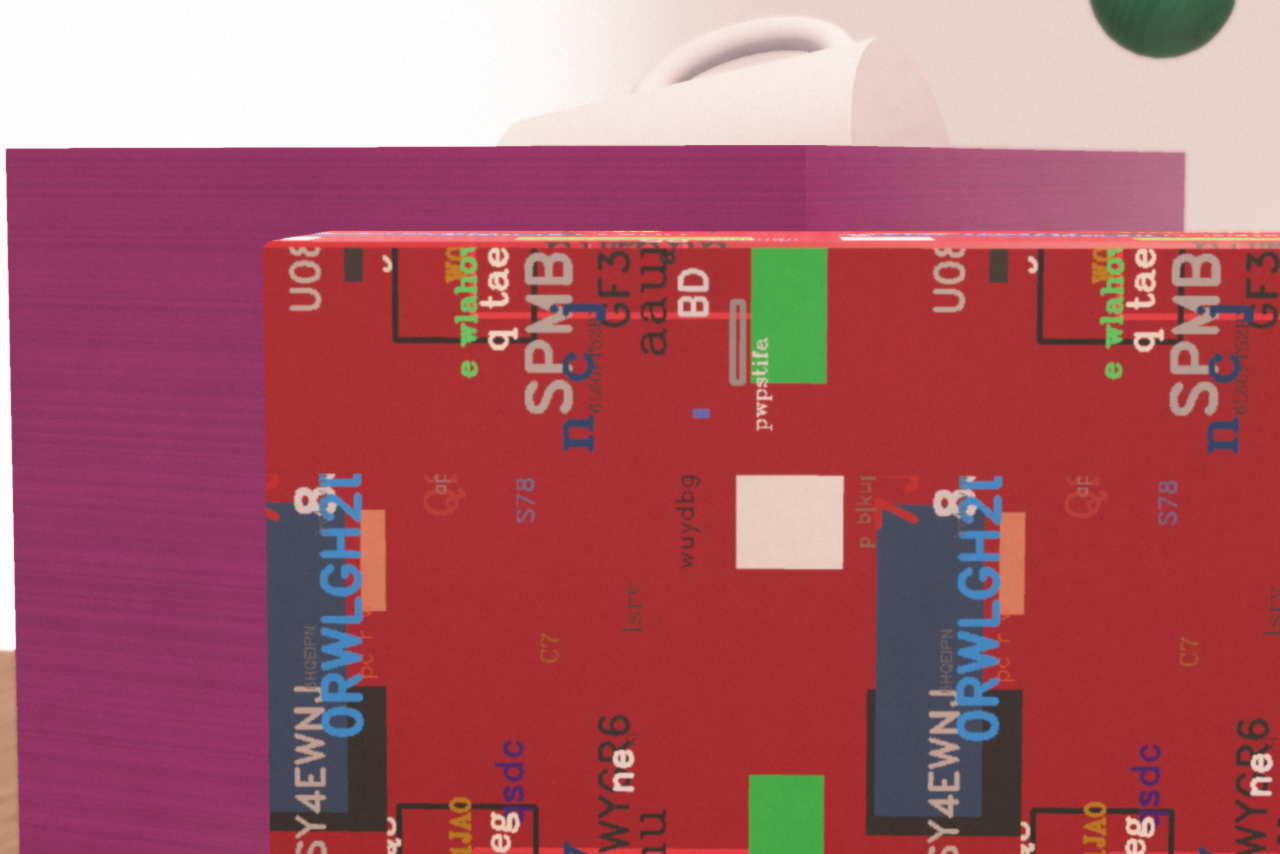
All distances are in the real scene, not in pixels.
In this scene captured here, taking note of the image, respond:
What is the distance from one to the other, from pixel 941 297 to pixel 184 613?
31.2cm

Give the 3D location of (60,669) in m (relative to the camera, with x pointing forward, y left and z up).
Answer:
(0.653, 0.135, -0.057)

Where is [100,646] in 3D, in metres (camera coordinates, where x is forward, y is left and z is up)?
(0.647, 0.125, -0.051)

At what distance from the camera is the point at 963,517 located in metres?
0.368

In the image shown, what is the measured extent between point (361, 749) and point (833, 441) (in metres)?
0.075

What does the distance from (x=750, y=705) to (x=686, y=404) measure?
0.135 feet

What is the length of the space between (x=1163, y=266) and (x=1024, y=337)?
0.020m

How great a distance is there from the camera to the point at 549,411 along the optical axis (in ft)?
1.208

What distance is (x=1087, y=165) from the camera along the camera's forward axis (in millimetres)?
740

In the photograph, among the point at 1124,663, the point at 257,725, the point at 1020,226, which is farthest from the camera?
the point at 1020,226

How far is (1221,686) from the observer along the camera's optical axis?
1.211ft

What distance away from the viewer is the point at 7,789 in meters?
4.555

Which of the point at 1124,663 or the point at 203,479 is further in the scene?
the point at 203,479

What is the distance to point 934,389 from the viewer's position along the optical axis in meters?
0.367

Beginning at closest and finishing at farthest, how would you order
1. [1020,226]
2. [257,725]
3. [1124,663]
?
[1124,663]
[257,725]
[1020,226]

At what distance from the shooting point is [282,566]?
1.218 ft

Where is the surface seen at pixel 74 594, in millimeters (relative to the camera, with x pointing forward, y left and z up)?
(649, 131, -39)

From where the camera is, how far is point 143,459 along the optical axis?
638 millimetres

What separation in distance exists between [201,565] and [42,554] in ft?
0.146

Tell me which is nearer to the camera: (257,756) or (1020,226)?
(257,756)

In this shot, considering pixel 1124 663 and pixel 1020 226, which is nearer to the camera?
pixel 1124 663

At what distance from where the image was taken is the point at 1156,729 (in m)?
0.370
